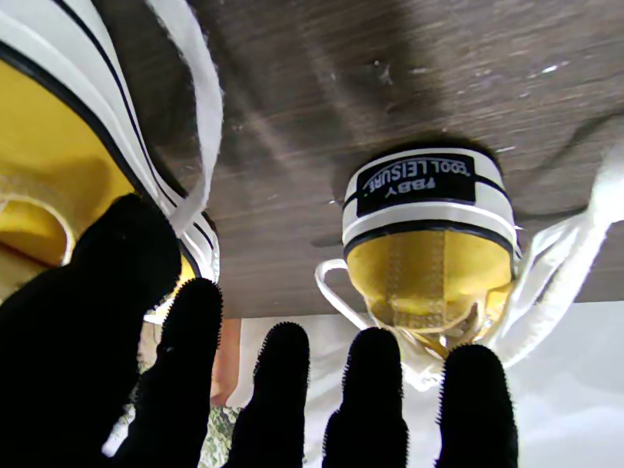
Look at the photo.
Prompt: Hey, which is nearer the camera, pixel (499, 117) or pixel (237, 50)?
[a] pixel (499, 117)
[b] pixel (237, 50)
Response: [b] pixel (237, 50)

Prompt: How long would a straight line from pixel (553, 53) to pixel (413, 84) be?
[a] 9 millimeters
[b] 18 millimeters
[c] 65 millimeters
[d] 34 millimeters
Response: [d] 34 millimeters

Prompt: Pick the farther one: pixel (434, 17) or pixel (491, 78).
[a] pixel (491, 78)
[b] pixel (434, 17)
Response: [a] pixel (491, 78)

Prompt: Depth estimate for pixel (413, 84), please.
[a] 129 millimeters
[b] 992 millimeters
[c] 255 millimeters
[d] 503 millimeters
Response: [a] 129 millimeters

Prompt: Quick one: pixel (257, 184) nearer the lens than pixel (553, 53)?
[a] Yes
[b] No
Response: [b] No

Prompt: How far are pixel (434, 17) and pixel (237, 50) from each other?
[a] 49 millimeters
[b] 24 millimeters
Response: [a] 49 millimeters

